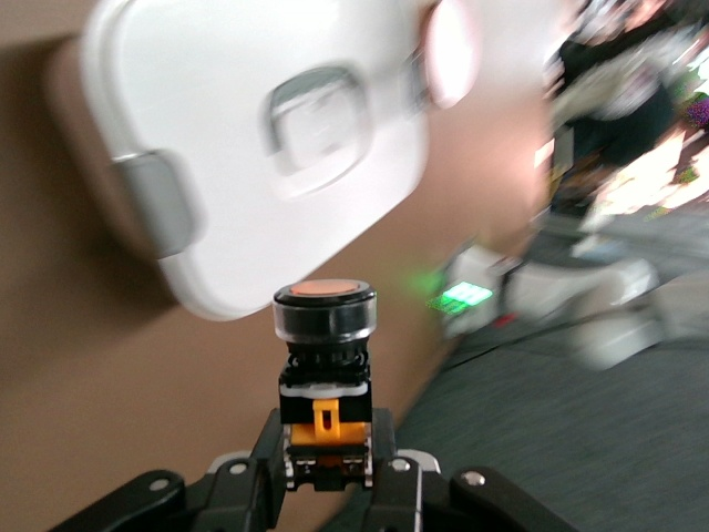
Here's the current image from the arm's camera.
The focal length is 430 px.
Prompt: Could you estimate how much farther pixel (297, 183) is from the camera than pixel (113, 495) (millimeters)?
Response: Roughly 260 mm.

Prompt: Which is farther from the spot the photo was taken from, the box at (255, 134) or pixel (119, 95)?
Response: The box at (255, 134).

Prompt: how much farther is pixel (522, 197) compared to pixel (4, 364)
In millimeters, please.
Response: Roughly 1011 mm.

Prompt: Roughly how far is the box at (255, 134) from pixel (119, 95) in the actual scene (millimeters)?
Response: Roughly 98 mm.

Prompt: I want to know how far pixel (357, 149) is from the camera. In millimeters, please.
Response: Roughly 419 mm.

Prompt: How far is pixel (113, 495) from pixel (357, 149) (millimeters)?
Response: Roughly 364 mm.

